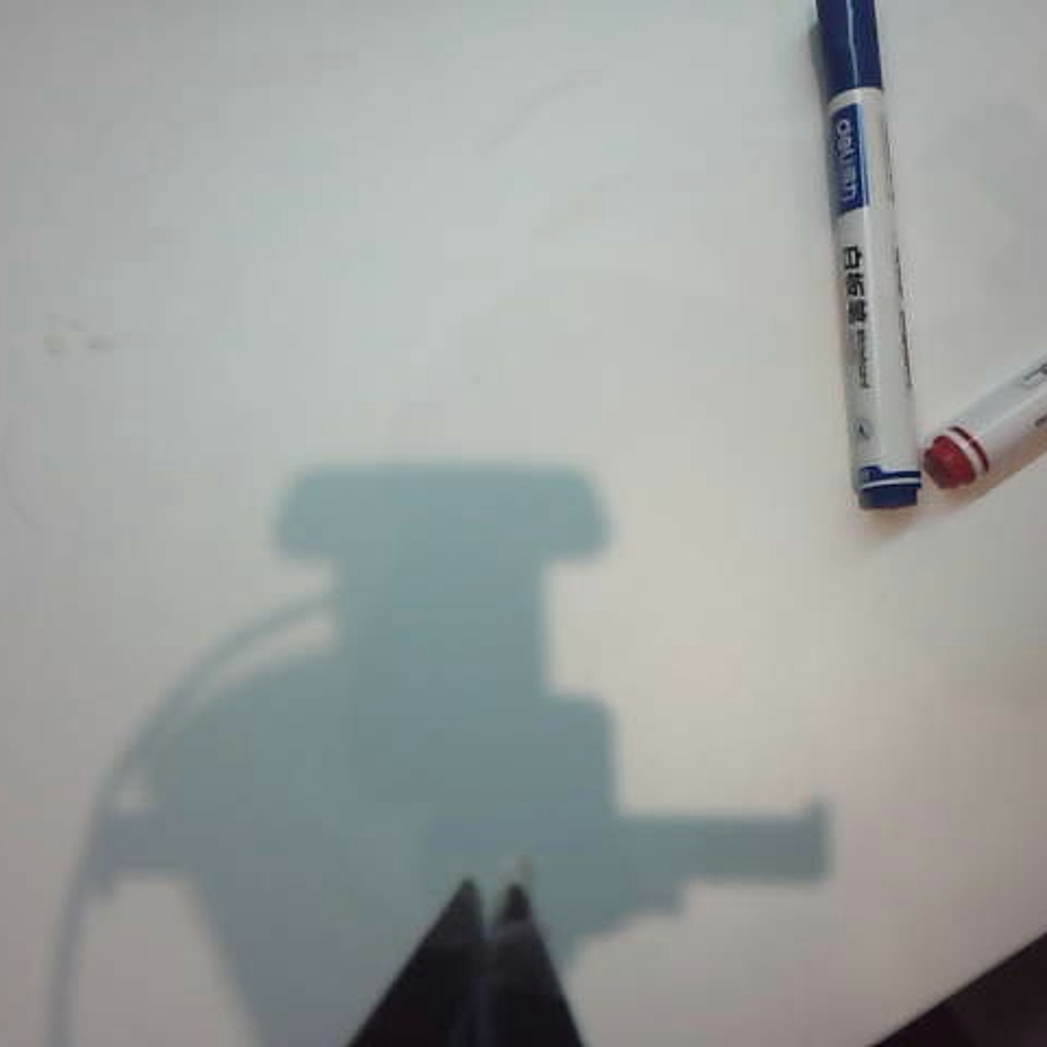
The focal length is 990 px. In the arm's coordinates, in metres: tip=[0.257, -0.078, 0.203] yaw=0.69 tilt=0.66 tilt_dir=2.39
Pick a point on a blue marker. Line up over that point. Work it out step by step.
Blue marker: at (864, 243)
Where the gripper would land: (611, 758)
Error right in the image ≈ 0.066 m
Error up in the image ≈ 0.138 m
Image right, in the arm's axes = (cos(yaw), sin(yaw)) = (cos(0.69), sin(0.69)) = (0.771, 0.637)
Image up, in the arm's axes = (-sin(yaw), cos(yaw)) = (-0.637, 0.771)
Move = error right × image right + error up × image up = 0.066 × (0.771, 0.637) + 0.138 × (-0.637, 0.771) = (-0.037, 0.148) m
Target = tip + move = (0.257, -0.078) + (-0.037, 0.148) = (0.220, 0.070) m
Distance to move = √((-0.037)² + 0.148²) = 0.153 m
Lined up before the move (within 0.02 m)? 0.153 ≥ 0.02, so no
